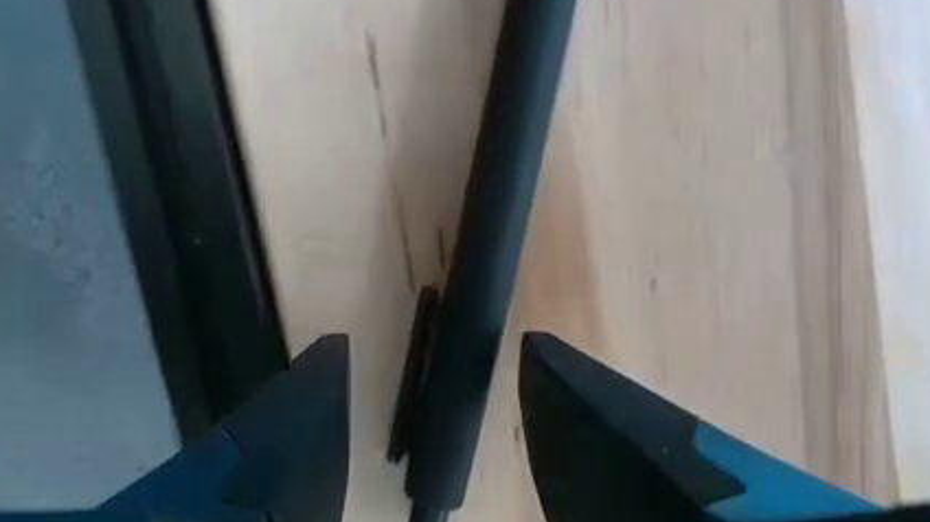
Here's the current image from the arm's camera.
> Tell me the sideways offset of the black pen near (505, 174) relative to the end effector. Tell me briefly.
0.8cm right to line up with the black pen near (505, 174).
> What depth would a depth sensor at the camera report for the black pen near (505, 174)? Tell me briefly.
Around 10.1cm.
